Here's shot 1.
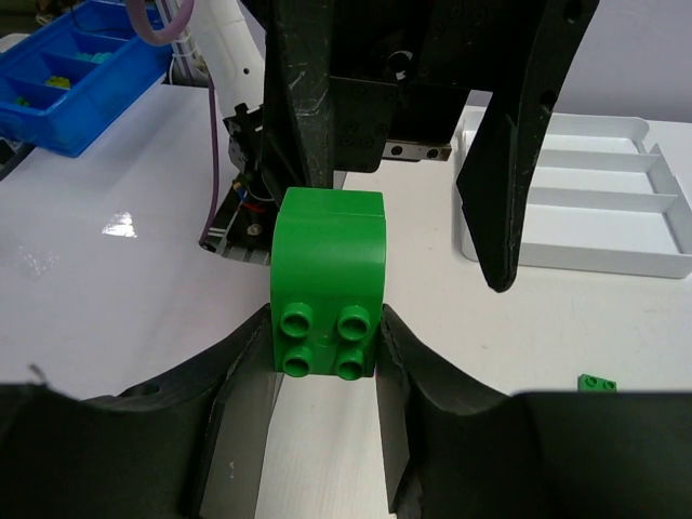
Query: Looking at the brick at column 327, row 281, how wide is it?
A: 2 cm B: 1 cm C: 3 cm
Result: C
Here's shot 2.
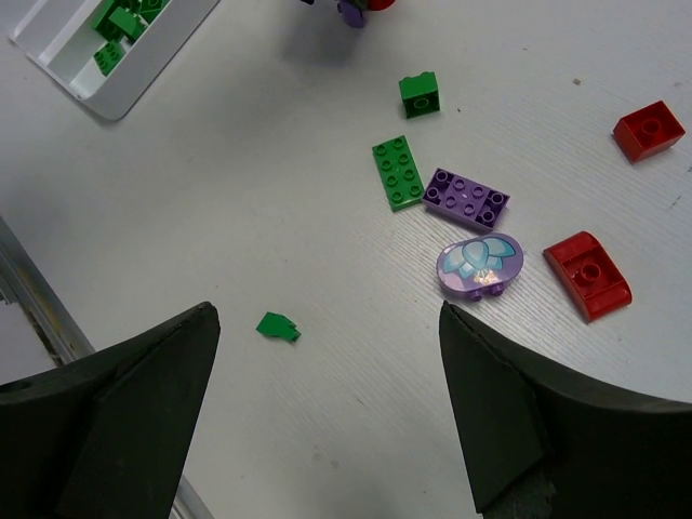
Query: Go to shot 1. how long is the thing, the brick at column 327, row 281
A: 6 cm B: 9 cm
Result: A
